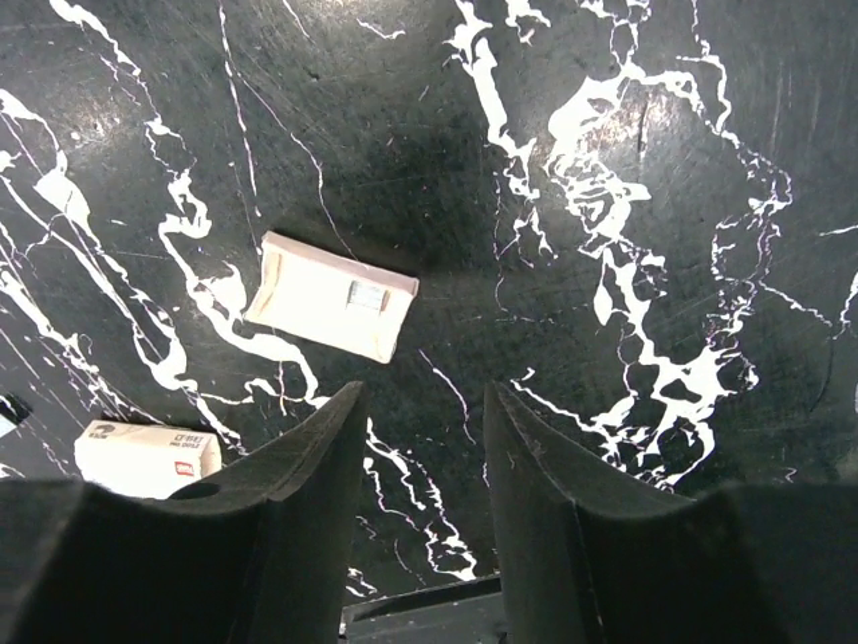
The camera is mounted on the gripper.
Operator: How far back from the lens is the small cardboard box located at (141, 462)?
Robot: Around 22.1 cm.
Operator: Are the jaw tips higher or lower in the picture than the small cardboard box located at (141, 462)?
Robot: Higher.
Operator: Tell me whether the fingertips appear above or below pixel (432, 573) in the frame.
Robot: Above.
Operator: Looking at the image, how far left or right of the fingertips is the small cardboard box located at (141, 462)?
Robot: 12.1 cm to the left.
